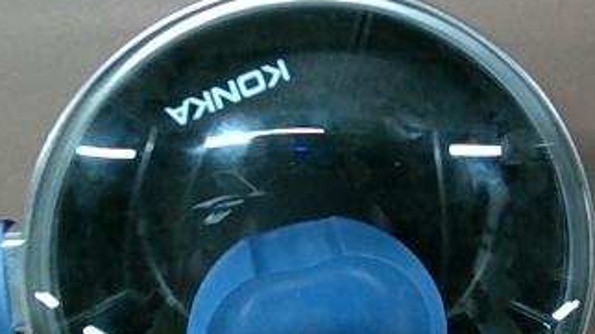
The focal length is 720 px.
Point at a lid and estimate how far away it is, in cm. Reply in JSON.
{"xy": [329, 320], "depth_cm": 16.8}
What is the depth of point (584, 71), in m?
0.299
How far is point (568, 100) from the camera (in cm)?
30.1
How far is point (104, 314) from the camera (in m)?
0.221
